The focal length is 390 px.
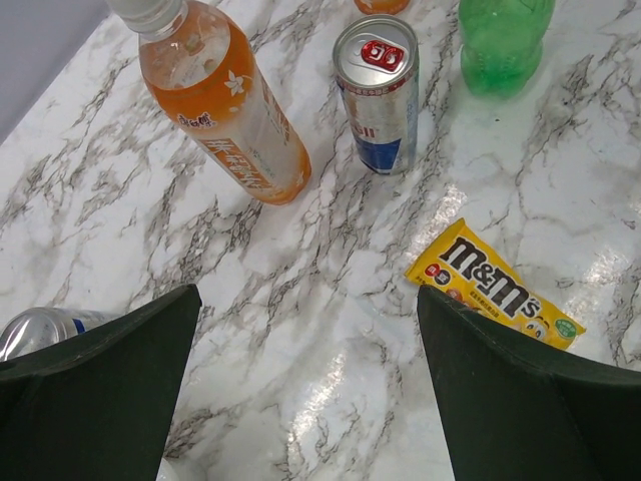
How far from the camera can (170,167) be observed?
408 millimetres

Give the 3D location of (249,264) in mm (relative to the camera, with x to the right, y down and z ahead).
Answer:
(-68, 17, 365)

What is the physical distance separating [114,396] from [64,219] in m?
0.41

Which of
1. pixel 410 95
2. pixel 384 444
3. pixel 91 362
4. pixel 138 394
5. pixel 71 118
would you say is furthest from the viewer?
pixel 71 118

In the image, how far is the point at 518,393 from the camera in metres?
0.08

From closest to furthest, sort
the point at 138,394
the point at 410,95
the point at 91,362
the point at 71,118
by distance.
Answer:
the point at 91,362, the point at 138,394, the point at 410,95, the point at 71,118

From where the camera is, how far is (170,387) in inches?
4.84

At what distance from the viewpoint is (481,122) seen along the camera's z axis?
13.66 inches

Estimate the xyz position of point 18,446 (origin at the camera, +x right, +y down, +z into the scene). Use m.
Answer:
(-0.050, 0.033, 0.064)

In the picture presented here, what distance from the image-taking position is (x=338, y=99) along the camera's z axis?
1.258 feet

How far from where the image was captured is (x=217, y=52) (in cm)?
20.1

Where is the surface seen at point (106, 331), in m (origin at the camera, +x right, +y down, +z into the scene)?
(-0.054, 0.021, 0.097)

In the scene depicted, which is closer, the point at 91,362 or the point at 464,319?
the point at 91,362

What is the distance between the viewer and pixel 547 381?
0.07 m

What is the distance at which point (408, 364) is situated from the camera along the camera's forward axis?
31.7 centimetres

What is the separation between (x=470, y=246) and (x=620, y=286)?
0.377 ft

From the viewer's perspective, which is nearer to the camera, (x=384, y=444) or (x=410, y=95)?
(x=410, y=95)

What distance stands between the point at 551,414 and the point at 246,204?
0.34m

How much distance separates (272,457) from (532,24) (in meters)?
0.38

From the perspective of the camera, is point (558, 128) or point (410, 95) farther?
point (558, 128)

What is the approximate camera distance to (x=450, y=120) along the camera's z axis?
35.4cm

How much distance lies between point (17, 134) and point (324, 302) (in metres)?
0.43

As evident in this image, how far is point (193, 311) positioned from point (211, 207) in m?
0.26
